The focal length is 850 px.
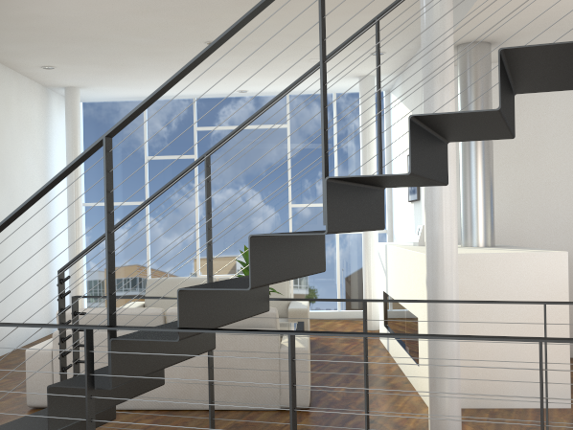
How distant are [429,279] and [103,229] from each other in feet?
19.1

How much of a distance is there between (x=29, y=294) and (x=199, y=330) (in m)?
5.30

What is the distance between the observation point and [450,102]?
4.03 meters

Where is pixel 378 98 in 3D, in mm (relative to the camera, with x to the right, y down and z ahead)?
(354, -456, 3365)

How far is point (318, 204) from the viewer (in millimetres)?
9141

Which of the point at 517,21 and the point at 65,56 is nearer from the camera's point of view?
the point at 517,21

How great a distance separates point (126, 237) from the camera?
920cm

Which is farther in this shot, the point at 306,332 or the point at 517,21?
the point at 517,21

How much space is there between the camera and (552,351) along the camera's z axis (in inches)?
185

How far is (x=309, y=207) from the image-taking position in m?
9.18

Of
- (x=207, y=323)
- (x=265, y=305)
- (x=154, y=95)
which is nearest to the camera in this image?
(x=154, y=95)

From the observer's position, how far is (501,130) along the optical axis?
295cm

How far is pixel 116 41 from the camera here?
20.5 ft

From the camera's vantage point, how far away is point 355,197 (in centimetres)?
291

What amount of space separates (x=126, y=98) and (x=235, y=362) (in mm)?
5010

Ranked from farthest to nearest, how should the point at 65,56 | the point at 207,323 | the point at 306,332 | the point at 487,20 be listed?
the point at 65,56
the point at 487,20
the point at 207,323
the point at 306,332

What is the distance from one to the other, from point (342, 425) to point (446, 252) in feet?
3.43

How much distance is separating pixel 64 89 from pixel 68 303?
2.22 metres

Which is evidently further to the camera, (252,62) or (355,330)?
(355,330)

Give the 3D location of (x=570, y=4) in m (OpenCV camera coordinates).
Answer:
(1.55, -1.16, 4.84)

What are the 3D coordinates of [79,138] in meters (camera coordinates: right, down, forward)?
(-2.03, -0.75, 8.19)

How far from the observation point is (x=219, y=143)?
3.56 metres

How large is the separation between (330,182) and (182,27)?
3.61m
